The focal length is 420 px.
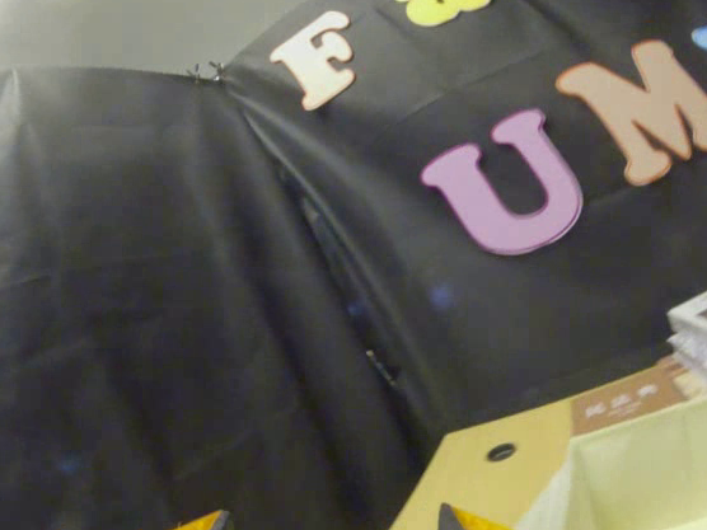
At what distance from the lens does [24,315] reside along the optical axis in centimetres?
54.9

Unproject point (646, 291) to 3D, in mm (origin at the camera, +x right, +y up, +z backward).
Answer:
(633, -24, -745)

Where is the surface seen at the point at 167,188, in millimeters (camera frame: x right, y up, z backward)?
(-422, 223, -894)

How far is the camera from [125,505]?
48.7 centimetres

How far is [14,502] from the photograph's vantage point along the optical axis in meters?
0.37

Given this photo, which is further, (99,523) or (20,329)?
(20,329)

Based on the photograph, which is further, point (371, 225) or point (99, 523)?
point (371, 225)

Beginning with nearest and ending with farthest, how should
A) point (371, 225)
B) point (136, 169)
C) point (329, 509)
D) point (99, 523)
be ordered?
point (99, 523) < point (329, 509) < point (136, 169) < point (371, 225)

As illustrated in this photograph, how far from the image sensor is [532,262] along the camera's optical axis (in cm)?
88.2

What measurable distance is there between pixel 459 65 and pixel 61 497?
50.45 inches

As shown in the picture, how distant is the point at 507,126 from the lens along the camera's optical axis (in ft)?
2.83

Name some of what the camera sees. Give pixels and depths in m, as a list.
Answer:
- black cloth wall (20, 326): 0.534 m

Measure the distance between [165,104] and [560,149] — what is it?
1.01 metres

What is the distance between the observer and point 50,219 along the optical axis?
0.66 meters

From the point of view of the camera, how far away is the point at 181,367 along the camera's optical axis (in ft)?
2.30

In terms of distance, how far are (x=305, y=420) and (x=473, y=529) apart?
0.77 meters

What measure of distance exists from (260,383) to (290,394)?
0.07m

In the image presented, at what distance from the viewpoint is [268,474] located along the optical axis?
2.263 feet
